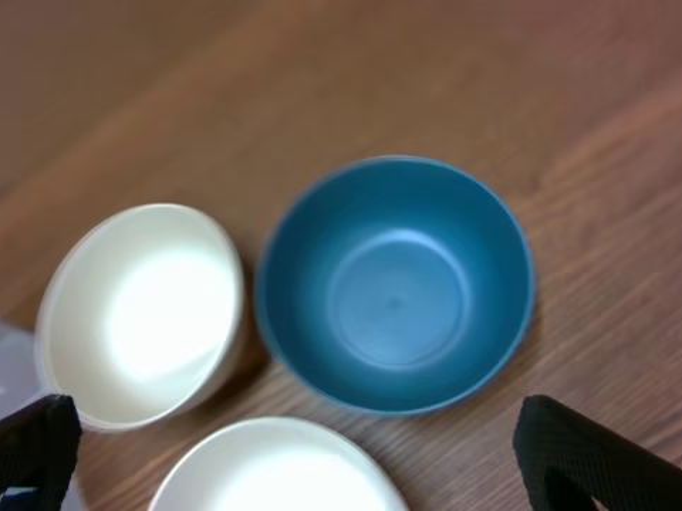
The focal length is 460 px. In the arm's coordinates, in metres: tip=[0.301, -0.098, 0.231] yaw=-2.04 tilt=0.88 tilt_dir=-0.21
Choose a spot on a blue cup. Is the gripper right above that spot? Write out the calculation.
Blue cup: pixel (397, 271)
Spot straight below the gripper: (399, 443)
Gap right in the picture ≈ 0.009 m
Gap up in the picture ≈ 0.121 m
Picture right, in the arm's axes = (cos(yaw), sin(yaw)) = (cos(-2.04), sin(-2.04)) = (-0.452, -0.892)
Picture up, in the arm's axes = (-sin(yaw), cos(yaw)) = (0.892, -0.452)
Move = gap right · picture right + gap up · picture up = 0.009 · (-0.452, -0.892) + 0.121 · (0.892, -0.452) = (0.104, -0.063) m
New position = tip + move = (0.301, -0.098) + (0.104, -0.063) = (0.405, -0.161) m
Distance to move = √(0.104² + (-0.063)²) = 0.122 m
Lined up (within 0.02 m)? 0.122 ≥ 0.02, so no
